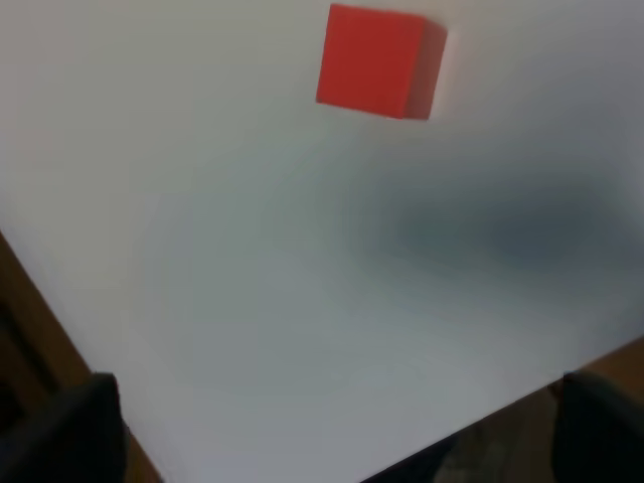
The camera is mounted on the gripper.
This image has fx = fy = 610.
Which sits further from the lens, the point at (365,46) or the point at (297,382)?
the point at (297,382)
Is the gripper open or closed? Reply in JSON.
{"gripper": "open"}
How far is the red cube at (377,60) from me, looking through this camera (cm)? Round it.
23cm
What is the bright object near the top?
A red cube
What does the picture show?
A red cube sits on a pale surface, with dark, blurry gripper fingers at the two lower corners and a brownish area beyond the surface's edges.
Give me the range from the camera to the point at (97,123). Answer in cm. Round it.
34cm
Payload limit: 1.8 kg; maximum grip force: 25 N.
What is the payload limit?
The payload limit is 1.8 kg.
